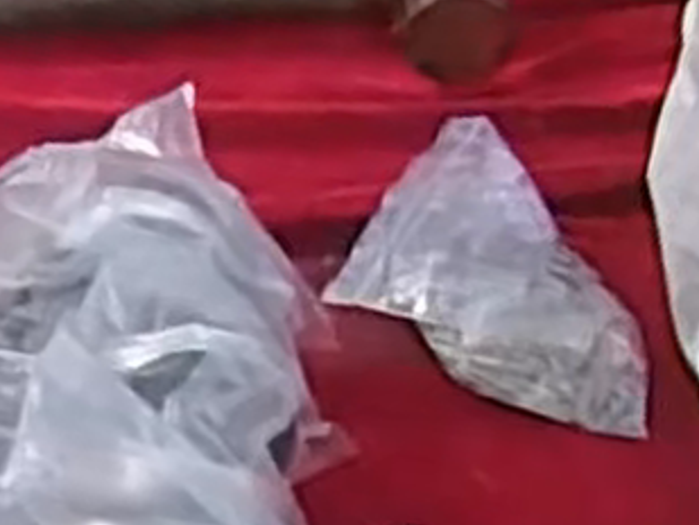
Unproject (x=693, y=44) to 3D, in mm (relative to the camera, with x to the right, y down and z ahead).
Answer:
(120, -77, 612)

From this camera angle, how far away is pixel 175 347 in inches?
22.17

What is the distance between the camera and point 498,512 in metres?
0.623

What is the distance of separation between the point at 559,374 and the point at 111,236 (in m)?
0.184

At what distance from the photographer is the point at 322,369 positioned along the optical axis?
66.1cm

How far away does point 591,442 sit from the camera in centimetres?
64.5

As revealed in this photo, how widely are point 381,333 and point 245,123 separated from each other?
5.35 inches

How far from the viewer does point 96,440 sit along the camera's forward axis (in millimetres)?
505

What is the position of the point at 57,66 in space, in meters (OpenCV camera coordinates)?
(-0.135, -0.090, 0.780)

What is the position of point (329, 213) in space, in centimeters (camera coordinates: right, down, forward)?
(-0.9, -2.0, 70.7)

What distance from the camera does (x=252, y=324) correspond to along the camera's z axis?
587 millimetres

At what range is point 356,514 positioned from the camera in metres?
0.622

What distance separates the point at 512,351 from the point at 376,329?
2.05 inches

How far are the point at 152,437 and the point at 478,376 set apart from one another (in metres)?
0.183

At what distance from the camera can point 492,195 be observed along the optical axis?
0.690 m

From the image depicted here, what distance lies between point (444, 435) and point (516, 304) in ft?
0.191

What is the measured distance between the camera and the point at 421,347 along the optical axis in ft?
2.176
